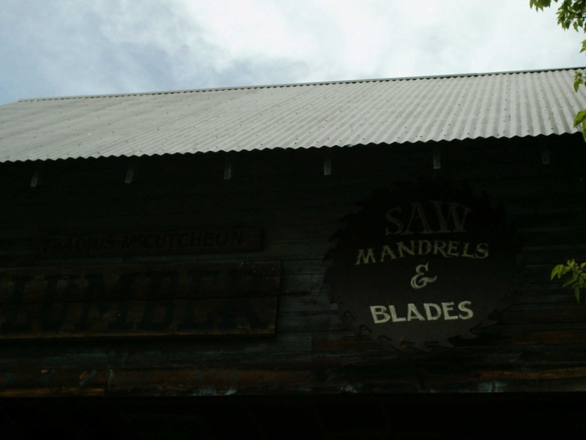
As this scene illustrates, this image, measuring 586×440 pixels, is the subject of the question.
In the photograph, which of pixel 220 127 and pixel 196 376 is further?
pixel 220 127

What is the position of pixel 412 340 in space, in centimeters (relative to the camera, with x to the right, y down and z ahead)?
(109, 109, 728)

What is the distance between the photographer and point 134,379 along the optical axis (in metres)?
7.70

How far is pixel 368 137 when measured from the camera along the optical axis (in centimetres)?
800

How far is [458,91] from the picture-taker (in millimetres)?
11967

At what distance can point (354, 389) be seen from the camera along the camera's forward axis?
23.7 ft

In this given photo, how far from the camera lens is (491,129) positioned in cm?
773

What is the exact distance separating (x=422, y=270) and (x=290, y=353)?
148 cm

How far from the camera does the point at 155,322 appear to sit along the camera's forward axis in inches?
312

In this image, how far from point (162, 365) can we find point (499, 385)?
3.15 metres

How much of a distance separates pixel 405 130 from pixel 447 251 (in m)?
1.46

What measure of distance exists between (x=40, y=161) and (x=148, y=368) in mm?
2432

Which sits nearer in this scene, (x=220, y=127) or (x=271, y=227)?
(x=271, y=227)

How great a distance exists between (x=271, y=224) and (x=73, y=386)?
2552 millimetres

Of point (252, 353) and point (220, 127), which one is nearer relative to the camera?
point (252, 353)

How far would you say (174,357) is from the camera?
7.76 m

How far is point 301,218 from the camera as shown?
835 centimetres

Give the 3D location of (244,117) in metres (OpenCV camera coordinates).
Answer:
(-0.67, -1.41, 11.01)

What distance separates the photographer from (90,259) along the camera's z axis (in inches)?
338

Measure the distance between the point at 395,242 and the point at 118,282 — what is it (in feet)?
9.44

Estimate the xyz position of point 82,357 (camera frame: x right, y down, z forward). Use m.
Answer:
(-2.09, 1.36, 7.92)
